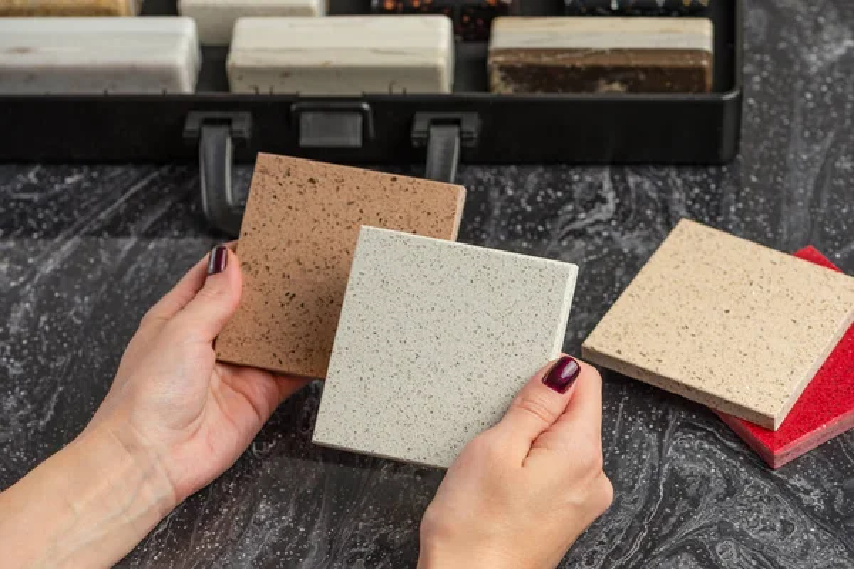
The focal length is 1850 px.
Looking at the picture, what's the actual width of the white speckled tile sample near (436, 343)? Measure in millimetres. About 103 millimetres.
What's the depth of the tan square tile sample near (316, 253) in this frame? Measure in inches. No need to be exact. About 35 inches.
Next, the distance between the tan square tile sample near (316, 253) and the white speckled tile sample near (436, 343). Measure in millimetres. About 86 millimetres.
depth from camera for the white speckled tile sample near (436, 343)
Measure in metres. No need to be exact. About 0.83 metres.
